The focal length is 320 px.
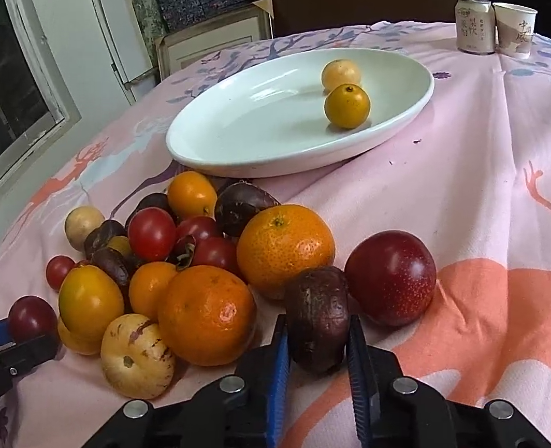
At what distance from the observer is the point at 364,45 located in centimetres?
47.4

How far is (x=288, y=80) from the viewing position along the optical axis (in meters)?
0.37

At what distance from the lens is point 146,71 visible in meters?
1.45

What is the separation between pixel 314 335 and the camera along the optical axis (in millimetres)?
104

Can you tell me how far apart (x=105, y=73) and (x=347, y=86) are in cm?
148.2

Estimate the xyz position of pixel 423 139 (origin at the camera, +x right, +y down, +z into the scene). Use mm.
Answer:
(113, -68, 225)

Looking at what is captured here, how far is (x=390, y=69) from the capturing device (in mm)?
296

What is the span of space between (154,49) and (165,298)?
1.73 metres

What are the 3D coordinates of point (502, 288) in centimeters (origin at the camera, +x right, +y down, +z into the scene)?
(10.3, 2.9, 11.7)

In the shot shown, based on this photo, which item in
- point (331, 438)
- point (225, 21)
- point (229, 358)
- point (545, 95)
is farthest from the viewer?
point (225, 21)

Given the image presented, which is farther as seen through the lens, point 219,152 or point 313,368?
point 219,152

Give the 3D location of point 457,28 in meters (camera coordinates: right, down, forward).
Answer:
(0.269, -0.316, 0.370)

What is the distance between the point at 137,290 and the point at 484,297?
0.17 m

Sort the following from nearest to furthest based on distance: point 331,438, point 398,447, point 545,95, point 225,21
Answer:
1. point 398,447
2. point 331,438
3. point 545,95
4. point 225,21

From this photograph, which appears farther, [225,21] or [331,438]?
[225,21]

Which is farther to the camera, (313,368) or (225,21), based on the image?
(225,21)

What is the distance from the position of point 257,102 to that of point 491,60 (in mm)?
335

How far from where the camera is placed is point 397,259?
116 mm

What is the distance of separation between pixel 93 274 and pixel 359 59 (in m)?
0.34

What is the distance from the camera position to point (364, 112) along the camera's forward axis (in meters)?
0.23

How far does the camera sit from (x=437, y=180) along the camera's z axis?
0.19 meters

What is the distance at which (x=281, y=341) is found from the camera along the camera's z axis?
0.333 feet

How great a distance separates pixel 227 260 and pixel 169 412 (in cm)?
9.6
